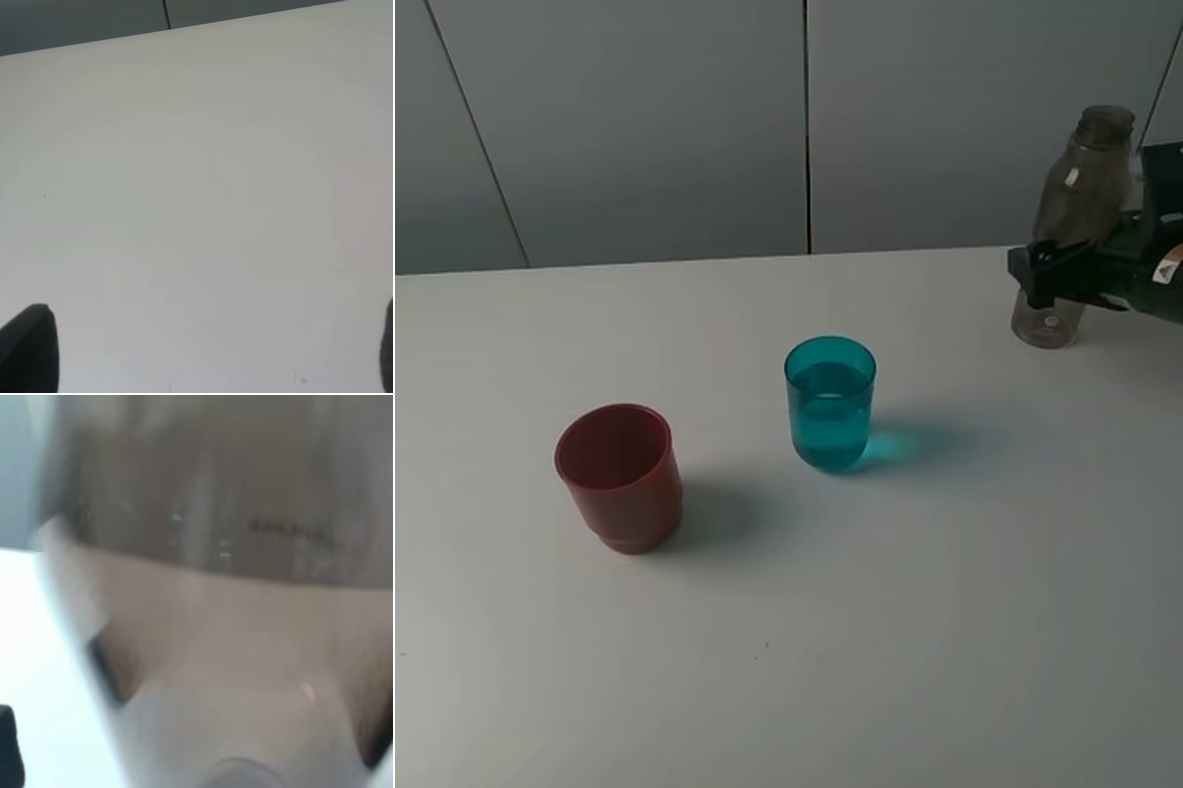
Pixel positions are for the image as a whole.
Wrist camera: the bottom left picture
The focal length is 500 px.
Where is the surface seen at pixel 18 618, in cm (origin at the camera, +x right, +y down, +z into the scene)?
(-10.3, 1.6, 29.2)

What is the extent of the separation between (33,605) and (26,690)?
2.32 inches

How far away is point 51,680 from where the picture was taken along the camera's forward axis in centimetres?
26.3

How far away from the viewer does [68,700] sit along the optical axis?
0.26 metres

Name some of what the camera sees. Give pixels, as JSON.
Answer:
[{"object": "bottle", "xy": [243, 600]}]

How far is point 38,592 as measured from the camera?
1.003 ft

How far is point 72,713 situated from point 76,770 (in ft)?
0.10

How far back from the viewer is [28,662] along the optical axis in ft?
0.89

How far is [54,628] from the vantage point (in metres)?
0.29

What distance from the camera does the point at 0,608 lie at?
29.8 cm

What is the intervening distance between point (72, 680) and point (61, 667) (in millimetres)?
11

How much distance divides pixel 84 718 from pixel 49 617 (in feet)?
0.23

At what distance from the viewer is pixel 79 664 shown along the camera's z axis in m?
0.27

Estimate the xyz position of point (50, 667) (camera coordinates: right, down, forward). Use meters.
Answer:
(-0.079, 0.041, 0.269)

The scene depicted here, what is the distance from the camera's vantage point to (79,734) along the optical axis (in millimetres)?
242
